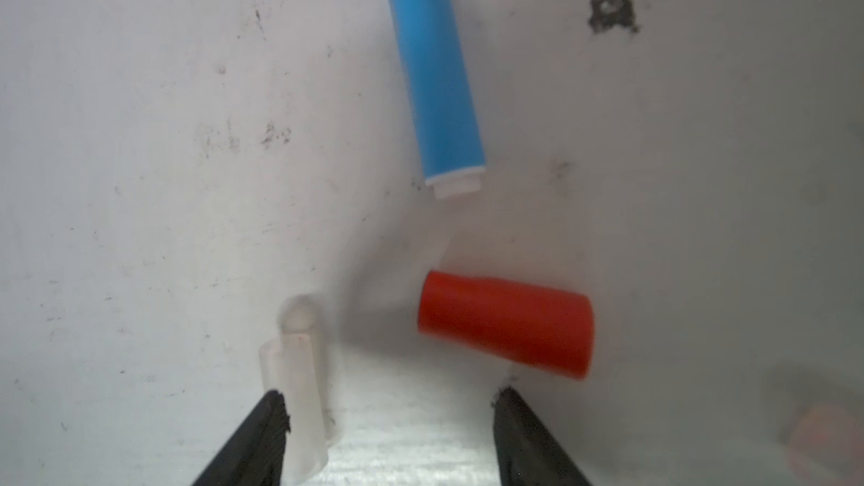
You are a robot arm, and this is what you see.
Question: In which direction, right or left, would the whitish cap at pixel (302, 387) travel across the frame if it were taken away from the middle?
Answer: left

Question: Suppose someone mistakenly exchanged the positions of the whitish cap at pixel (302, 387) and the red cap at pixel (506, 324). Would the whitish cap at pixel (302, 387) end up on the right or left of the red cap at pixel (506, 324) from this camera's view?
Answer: right

